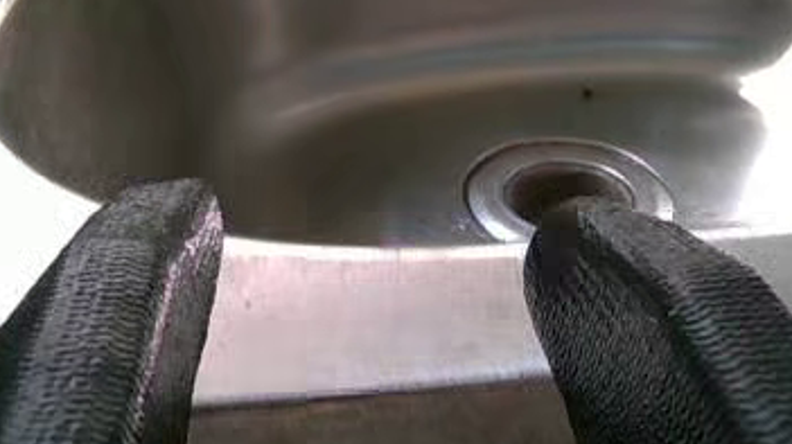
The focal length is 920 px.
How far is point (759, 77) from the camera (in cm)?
53.4
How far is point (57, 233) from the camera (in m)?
0.14
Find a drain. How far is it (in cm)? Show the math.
Location: (520, 183)
Edge pixels: (468, 200), (653, 171)
Size in pixels = sqrt((653 - 468)**2 + (200 - 171)**2) = 187 px
True size ~ 10.3 cm
Depth = focal length * true size / size in pixels = 920 * 10.3 / 187 = 50.7 cm
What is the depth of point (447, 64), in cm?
56.8
